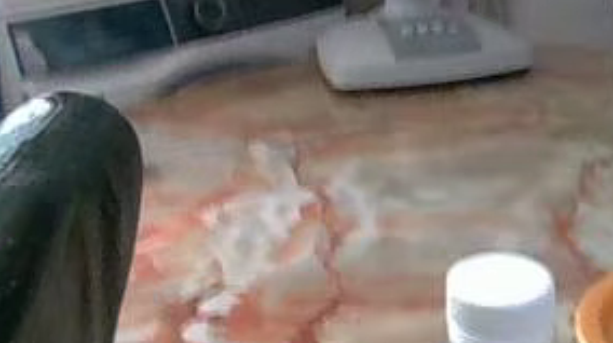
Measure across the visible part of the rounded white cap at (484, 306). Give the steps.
Actual size ≈ 3.0 cm
Edge pixels: (447, 306), (555, 306)
Size in pixels = 555 - 447 = 108 px
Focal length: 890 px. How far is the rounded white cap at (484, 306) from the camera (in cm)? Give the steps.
Distance from the camera = focal length * actual size / size in pixels = 890 * 3.0 / 108 = 24.7 cm
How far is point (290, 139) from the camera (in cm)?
82.4
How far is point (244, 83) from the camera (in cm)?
106.9
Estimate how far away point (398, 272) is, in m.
0.545
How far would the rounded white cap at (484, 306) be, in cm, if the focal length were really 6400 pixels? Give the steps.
Distance from the camera = focal length * actual size / size in pixels = 6400 * 3.0 / 108 = 177.8 cm
